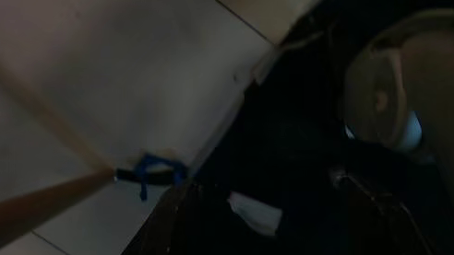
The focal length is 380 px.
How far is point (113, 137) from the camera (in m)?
0.559
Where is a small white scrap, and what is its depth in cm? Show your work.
Pixel: (261, 217)
Edges: (231, 206), (278, 225)
Span in the image = sqrt((278 - 231)^2 + (225 - 206)^2) = 51 px
Real span: about 7.6 cm
Distance = focal length * real span / span in the image = 380 * 7.6 / 51 = 56.6 cm
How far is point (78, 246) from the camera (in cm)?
59.3
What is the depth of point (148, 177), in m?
0.559
